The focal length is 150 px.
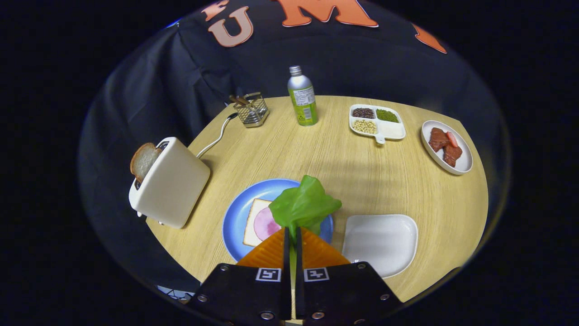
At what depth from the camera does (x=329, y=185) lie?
0.968 ft

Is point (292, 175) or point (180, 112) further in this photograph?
point (180, 112)

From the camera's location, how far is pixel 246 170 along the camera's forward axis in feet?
1.237

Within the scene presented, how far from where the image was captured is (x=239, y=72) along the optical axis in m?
0.671

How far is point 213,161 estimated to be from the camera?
440mm

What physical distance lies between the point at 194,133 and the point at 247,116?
27.72 inches

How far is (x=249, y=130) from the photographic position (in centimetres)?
48.6

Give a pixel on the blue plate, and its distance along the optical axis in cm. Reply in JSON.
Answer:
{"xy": [235, 213], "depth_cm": 27.6}

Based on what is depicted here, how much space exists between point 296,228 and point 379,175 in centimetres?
23.3

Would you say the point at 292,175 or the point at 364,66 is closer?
the point at 292,175

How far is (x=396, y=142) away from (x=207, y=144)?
642mm

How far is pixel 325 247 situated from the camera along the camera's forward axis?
9.8 cm

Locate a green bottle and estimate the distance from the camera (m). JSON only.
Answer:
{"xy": [302, 98], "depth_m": 0.332}

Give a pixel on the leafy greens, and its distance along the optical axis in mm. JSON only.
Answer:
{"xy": [303, 204], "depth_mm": 150}

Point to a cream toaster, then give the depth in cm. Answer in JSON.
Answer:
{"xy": [169, 181], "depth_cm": 24.6}

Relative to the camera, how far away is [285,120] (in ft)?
1.535

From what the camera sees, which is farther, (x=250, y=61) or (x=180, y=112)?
(x=180, y=112)

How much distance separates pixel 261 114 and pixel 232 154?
182mm

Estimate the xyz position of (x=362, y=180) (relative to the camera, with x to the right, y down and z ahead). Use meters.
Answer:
(0.141, 0.027, 0.281)

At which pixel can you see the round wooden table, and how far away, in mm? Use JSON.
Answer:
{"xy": [362, 172], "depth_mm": 292}

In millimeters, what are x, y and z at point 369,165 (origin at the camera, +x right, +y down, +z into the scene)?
(168, -10, 296)

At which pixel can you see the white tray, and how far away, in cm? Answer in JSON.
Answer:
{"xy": [382, 242], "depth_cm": 19.2}

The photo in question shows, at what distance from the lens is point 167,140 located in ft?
0.867
